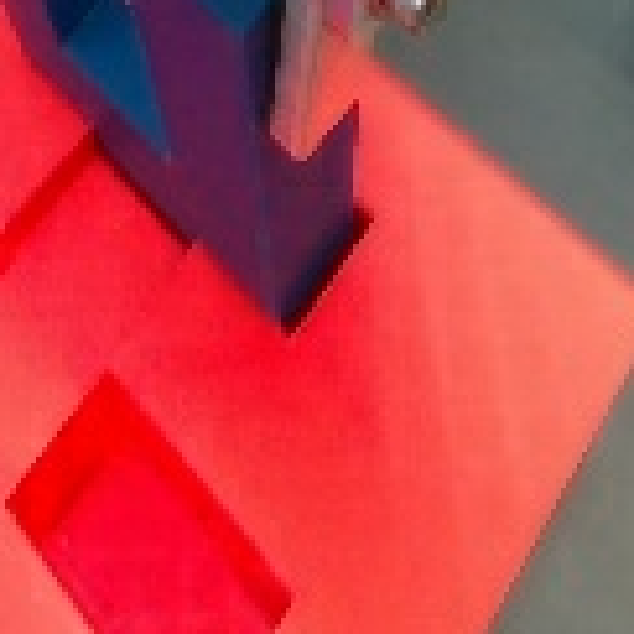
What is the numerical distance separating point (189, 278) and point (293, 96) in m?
0.084

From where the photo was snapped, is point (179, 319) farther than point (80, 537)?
No

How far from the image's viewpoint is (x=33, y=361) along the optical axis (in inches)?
8.12

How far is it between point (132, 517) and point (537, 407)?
0.358 feet

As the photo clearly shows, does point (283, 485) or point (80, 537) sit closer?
point (283, 485)

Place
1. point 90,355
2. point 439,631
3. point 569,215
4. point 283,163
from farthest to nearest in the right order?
1. point 569,215
2. point 90,355
3. point 439,631
4. point 283,163

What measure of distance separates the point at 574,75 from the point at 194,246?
15.9cm

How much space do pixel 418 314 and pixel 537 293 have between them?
1.15 inches

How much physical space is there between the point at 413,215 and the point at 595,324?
0.047m

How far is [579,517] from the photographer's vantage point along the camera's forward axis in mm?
249

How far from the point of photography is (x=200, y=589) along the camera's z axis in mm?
225

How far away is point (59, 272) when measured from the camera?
0.214 metres

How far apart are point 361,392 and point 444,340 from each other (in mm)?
23

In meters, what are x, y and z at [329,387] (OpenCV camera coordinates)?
(0.003, 0.012, 0.199)

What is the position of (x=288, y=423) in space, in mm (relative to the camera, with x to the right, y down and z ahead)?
(-7, 18, 196)

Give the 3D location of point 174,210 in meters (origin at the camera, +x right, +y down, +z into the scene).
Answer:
(-0.036, -0.020, 0.201)

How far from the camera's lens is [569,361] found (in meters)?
0.205

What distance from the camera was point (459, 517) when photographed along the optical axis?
7.54 inches

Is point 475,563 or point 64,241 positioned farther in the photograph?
point 64,241

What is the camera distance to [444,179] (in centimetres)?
21.9

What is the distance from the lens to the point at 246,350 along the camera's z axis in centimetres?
20.1

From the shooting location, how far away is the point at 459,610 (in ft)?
0.608

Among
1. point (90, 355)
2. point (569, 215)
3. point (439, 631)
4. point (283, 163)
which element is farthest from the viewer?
point (569, 215)
